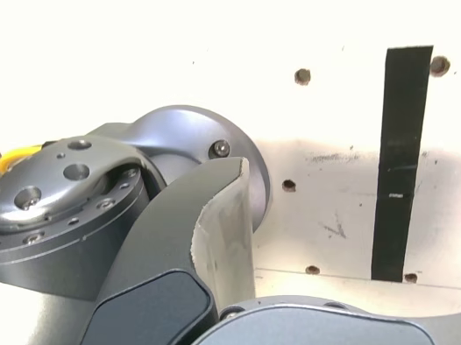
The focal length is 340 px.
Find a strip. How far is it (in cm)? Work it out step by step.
Location: (402, 158)
Edge pixels: (380, 160), (417, 164)
Size in the image = √((417 - 380)² + (164 - 160)²) = 37 px
Physical size ≈ 2.0 cm
Depth = focal length × physical size / size in the image = 340 × 2.0 / 37 = 18.4 cm
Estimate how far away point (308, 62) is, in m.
0.177
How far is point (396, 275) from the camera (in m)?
0.232
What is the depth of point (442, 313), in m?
0.239
